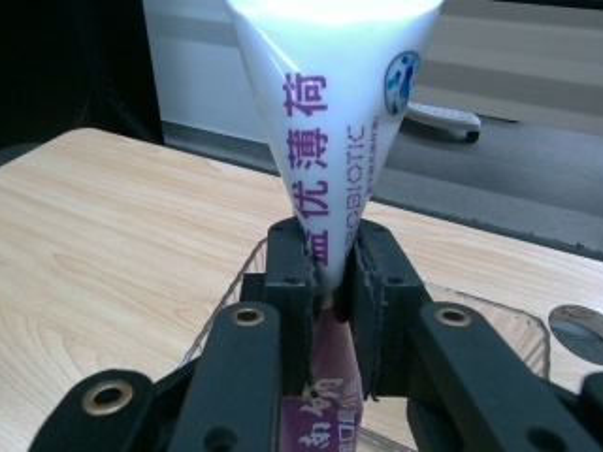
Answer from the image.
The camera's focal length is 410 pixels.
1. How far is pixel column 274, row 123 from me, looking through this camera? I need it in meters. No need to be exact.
0.08 m
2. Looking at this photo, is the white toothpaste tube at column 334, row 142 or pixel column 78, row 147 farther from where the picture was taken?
Pixel column 78, row 147
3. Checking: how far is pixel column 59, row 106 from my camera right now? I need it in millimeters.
1351 mm
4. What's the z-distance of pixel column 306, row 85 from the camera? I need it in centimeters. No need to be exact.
7 cm
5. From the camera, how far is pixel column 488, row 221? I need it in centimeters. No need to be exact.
134 cm
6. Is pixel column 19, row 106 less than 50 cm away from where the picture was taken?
No
